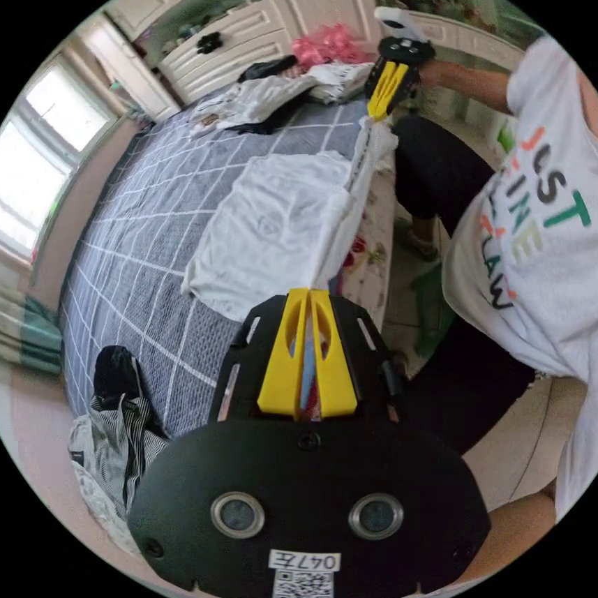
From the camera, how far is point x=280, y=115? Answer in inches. 17.7 inches
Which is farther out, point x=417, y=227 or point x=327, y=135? point x=417, y=227
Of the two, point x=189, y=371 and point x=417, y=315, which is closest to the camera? point x=189, y=371
